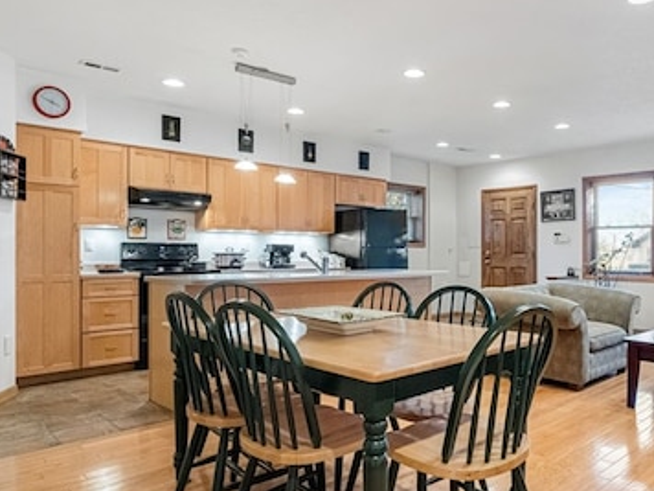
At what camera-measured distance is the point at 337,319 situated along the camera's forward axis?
7.57 ft

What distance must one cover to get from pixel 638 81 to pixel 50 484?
4.80m

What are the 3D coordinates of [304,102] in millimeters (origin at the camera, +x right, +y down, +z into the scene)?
(-173, -1387, 5278)

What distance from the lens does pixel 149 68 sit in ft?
15.0

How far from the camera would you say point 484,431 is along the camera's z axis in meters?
1.90

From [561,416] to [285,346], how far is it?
2511mm

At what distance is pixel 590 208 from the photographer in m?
6.89

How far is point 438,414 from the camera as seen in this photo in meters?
2.17

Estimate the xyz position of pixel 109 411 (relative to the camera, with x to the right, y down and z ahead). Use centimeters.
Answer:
(-147, 116, 403)

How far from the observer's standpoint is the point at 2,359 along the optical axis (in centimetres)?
441

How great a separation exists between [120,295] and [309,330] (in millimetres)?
3318

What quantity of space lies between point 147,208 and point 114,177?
1.74 feet

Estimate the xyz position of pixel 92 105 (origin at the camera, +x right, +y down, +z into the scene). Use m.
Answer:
(-2.09, -1.29, 5.43)

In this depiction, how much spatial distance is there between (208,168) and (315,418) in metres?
4.57

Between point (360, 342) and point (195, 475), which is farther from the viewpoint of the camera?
point (195, 475)

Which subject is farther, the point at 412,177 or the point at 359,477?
the point at 412,177

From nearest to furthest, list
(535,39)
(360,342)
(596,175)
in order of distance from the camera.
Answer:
(360,342) < (535,39) < (596,175)

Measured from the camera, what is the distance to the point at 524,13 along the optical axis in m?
2.99

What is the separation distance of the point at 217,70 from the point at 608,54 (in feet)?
9.92

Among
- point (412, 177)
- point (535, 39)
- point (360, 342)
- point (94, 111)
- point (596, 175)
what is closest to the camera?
point (360, 342)

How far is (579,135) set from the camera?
6102 mm

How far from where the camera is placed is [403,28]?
11.0 ft

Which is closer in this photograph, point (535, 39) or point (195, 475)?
point (195, 475)
